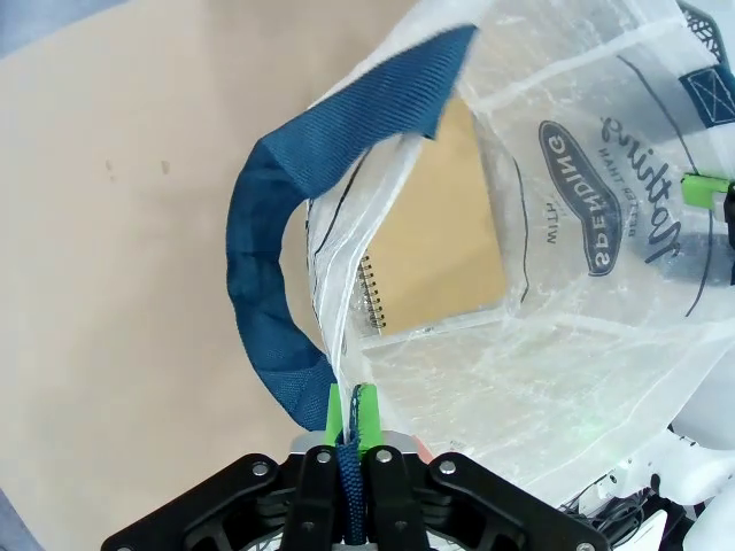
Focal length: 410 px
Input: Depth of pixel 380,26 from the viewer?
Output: Approx. 0.364 meters
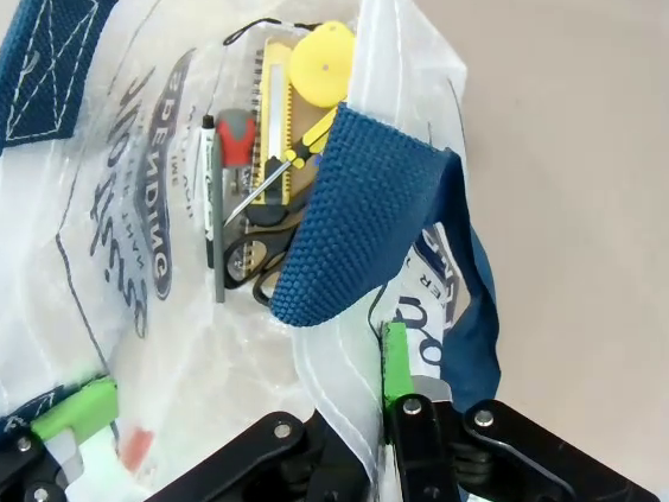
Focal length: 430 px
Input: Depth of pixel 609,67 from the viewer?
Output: Approx. 0.295 meters
